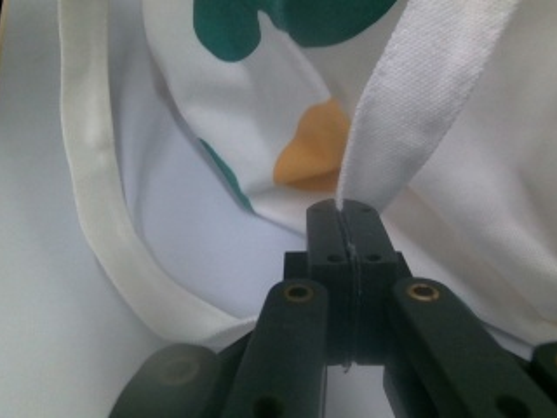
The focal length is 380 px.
[INFO] more distant: the white strap at (x=416, y=96) or the loop handle at (x=101, y=216): The loop handle
[INFO] the spot at pixel (x=208, y=295) z distance from camera: 16.7 cm
[INFO] the spot at pixel (x=20, y=321) depth: 17.5 cm
[INFO] the spot at pixel (x=263, y=148) range from camera: 17.7 cm
[INFO] the white strap at (x=416, y=96) / the spot at pixel (x=315, y=136) distance: 7.8 cm
[INFO] farther from camera (the spot at pixel (x=98, y=352) vs the spot at pixel (x=136, y=150)): The spot at pixel (x=136, y=150)
